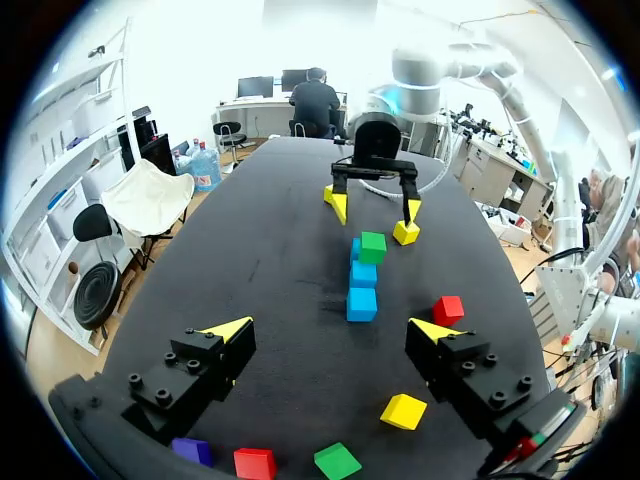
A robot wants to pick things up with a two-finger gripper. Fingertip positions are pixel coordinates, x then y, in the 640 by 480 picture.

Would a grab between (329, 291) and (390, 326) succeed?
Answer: Yes

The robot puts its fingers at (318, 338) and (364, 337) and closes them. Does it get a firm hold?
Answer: No

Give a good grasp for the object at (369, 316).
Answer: [[337, 308], [379, 308]]

